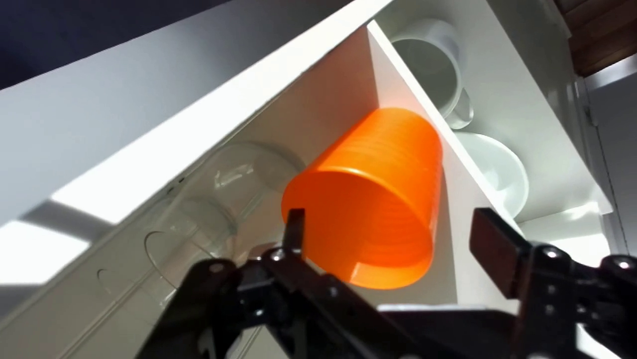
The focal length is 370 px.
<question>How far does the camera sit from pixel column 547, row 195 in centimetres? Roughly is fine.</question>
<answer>48 centimeters</answer>
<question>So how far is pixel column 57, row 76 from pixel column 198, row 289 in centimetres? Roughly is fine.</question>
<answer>40 centimeters</answer>
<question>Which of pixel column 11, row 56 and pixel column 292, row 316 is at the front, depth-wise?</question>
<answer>Pixel column 292, row 316</answer>
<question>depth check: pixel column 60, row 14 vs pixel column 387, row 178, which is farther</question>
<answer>Pixel column 60, row 14</answer>
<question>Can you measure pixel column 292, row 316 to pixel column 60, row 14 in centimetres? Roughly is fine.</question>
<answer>224 centimeters</answer>
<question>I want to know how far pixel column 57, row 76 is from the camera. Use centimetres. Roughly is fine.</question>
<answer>39 centimeters</answer>
